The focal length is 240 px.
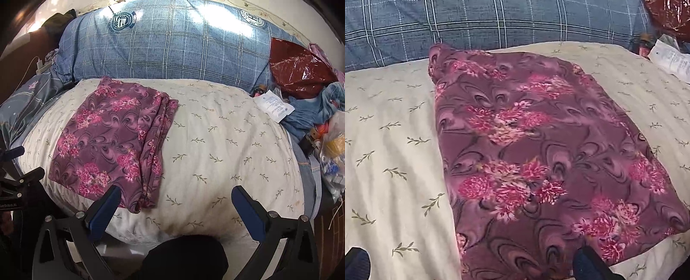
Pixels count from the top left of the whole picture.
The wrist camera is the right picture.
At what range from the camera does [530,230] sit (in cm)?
16.6

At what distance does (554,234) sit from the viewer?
167mm

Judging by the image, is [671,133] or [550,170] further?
[671,133]

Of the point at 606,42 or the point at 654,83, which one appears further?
the point at 606,42

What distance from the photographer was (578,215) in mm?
179

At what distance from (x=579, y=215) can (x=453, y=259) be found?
108 millimetres

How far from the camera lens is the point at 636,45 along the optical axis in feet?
2.02

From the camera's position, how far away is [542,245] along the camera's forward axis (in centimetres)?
16.1

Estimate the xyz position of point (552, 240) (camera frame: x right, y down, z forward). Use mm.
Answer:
(27, 72, 164)

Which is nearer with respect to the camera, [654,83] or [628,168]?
[628,168]

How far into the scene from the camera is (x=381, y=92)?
34.5cm

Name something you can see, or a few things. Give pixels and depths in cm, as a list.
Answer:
- blue checked pillow (444, 2): 47.3 cm

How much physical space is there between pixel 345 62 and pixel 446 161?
478 millimetres

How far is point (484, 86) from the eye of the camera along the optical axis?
0.26 meters

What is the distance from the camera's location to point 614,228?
0.18 m

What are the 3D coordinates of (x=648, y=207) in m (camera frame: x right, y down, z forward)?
(0.126, 0.056, 0.196)

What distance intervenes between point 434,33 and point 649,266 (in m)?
0.58

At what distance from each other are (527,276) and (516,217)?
0.04 metres
